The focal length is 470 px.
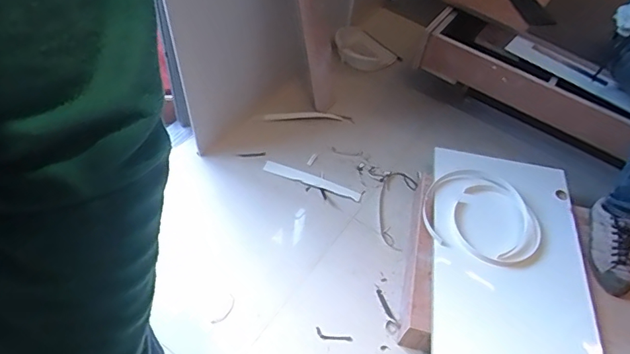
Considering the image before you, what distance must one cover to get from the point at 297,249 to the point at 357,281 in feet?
0.668

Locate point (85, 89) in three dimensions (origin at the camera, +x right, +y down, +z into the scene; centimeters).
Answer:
(-11.1, -4.2, 22.5)

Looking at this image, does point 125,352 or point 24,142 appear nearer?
point 24,142

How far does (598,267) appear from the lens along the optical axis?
1125 millimetres

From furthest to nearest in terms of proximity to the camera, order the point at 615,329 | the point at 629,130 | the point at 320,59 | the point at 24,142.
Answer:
the point at 320,59 > the point at 629,130 > the point at 615,329 > the point at 24,142

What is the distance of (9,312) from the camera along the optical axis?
0.224 metres

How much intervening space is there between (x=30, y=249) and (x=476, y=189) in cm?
120.6

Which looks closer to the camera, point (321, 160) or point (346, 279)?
point (346, 279)

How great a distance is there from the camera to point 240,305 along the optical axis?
47.46 inches

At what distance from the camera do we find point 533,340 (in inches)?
41.30

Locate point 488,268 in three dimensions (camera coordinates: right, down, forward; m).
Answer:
(0.421, 0.223, 1.137)

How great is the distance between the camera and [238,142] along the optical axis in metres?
1.591

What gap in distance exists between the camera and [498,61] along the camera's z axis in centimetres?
134.2

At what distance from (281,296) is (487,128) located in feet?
3.093

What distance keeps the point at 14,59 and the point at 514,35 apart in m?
1.545

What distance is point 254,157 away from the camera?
1.464 metres

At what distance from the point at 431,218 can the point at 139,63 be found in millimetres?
1077

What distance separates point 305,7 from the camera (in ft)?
4.598

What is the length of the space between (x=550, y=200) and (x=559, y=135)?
0.266 meters

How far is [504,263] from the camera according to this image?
1132 millimetres

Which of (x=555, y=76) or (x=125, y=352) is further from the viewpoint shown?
(x=555, y=76)

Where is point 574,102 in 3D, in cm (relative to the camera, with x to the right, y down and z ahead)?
(70.1, -20.1, 127.0)

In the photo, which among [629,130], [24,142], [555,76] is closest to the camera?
[24,142]
